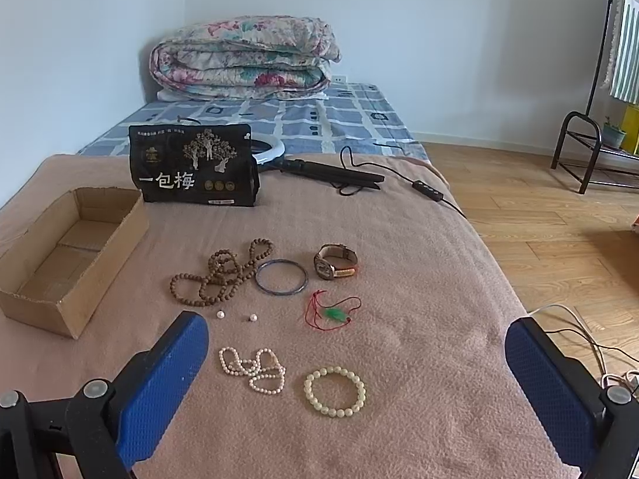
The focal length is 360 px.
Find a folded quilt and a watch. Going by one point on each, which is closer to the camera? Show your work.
Folded quilt: pixel (245, 55), depth ≈ 123.4 cm
Watch: pixel (335, 261), depth ≈ 50.2 cm
Depths: 50.2 < 123.4
Closer: watch
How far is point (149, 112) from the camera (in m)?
1.13
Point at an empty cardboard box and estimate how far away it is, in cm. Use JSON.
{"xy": [64, 254], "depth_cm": 42.4}
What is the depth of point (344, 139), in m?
0.98
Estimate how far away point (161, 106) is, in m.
1.20
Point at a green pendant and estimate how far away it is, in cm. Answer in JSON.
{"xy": [333, 313], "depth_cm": 42.1}
